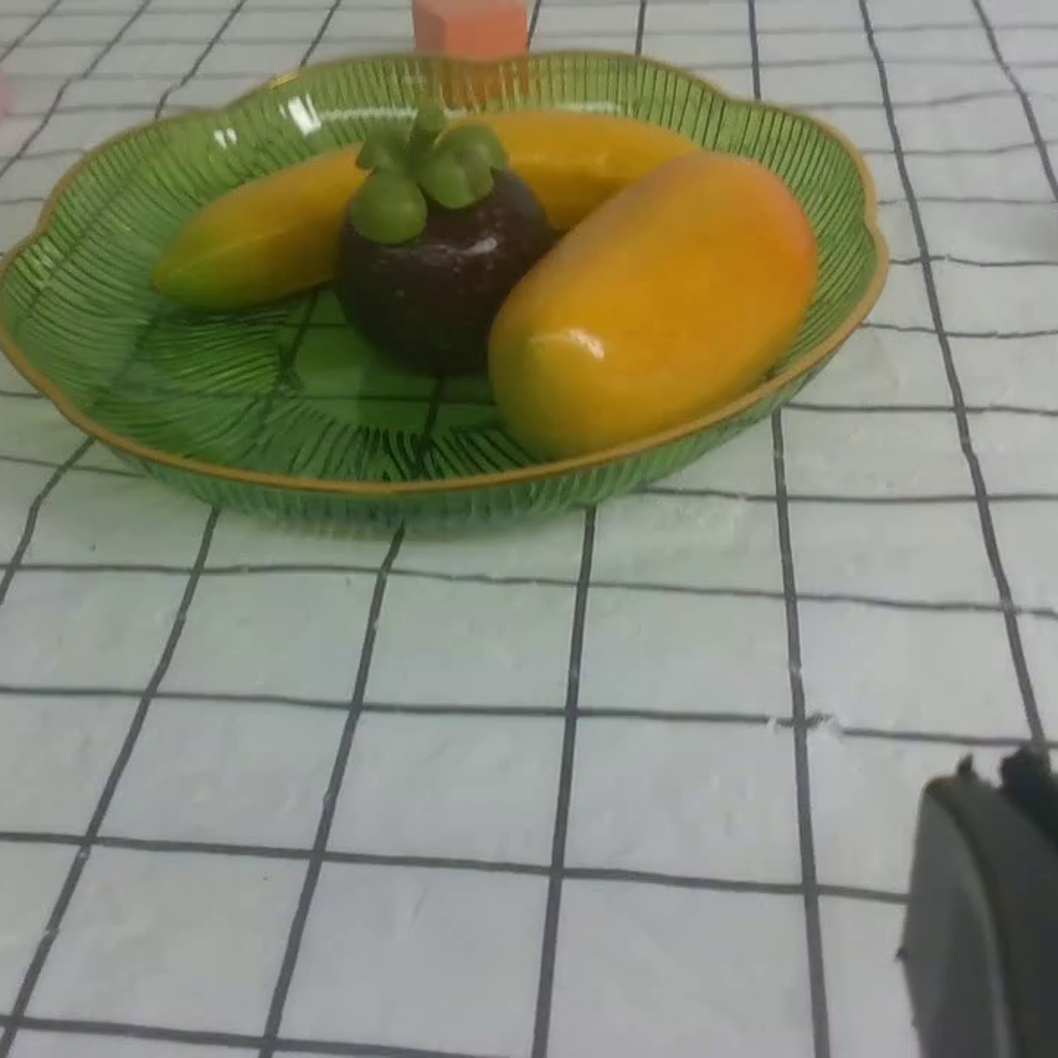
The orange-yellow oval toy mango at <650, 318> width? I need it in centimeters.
roughly 5.8cm
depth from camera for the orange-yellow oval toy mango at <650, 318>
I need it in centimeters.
31.3cm or so.
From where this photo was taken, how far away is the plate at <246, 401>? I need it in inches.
It's roughly 15.2in from the lens.
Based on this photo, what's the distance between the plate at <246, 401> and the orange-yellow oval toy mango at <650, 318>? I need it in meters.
They're about 0.131m apart.
